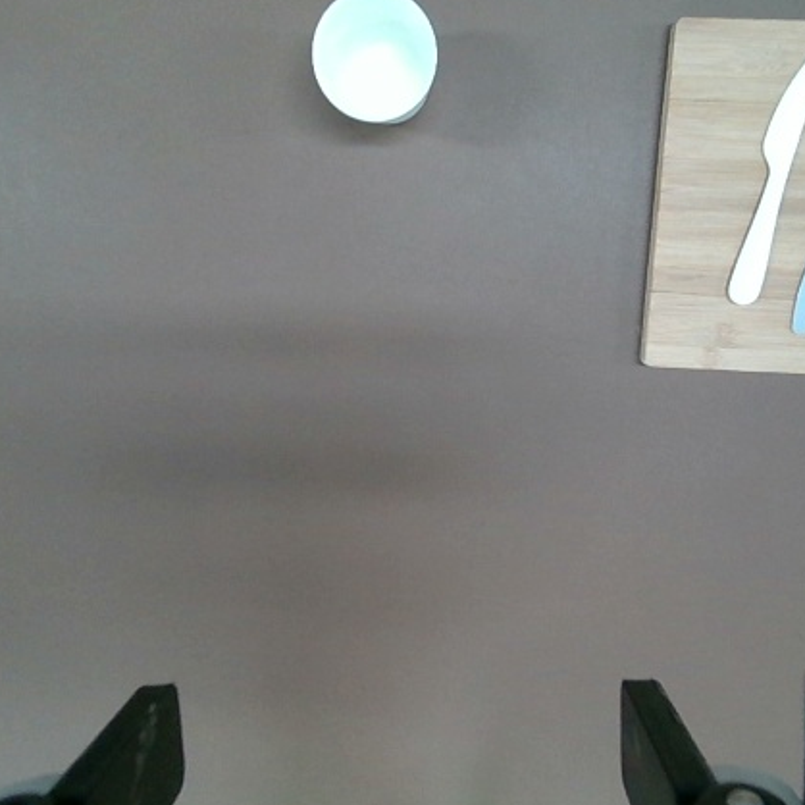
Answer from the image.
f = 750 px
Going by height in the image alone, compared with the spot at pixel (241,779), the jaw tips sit higher.
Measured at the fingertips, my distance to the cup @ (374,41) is 0.43m.
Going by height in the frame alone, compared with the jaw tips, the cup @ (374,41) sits higher.
